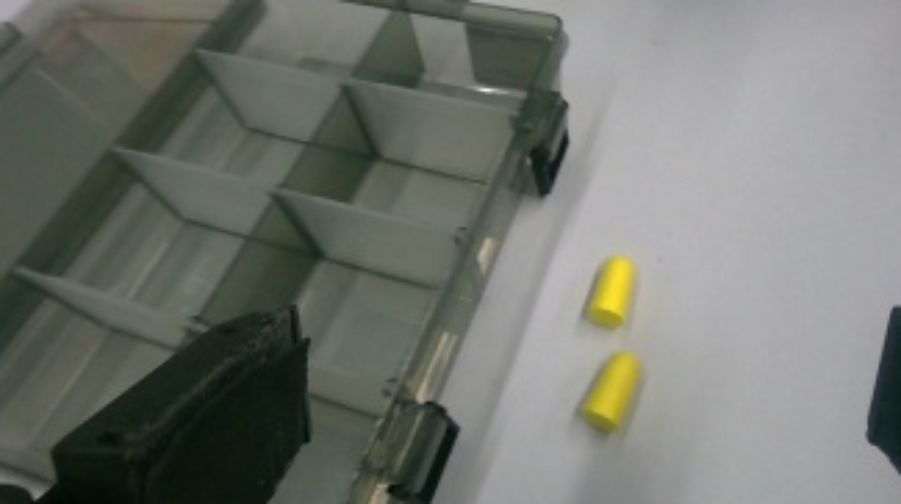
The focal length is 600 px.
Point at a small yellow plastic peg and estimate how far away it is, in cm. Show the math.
Position in the image: (614, 386)
Edge pixels: (594, 427), (631, 353)
Size in pixels = √((631 − 594)² + (427 − 353)²) = 83 px
Physical size ≈ 2.6 cm
Distance = focal length × physical size ÷ size in pixels = 600 × 2.6 ÷ 83 = 18.8 cm
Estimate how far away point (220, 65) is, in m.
0.221
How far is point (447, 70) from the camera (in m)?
0.255
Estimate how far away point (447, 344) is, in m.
0.179
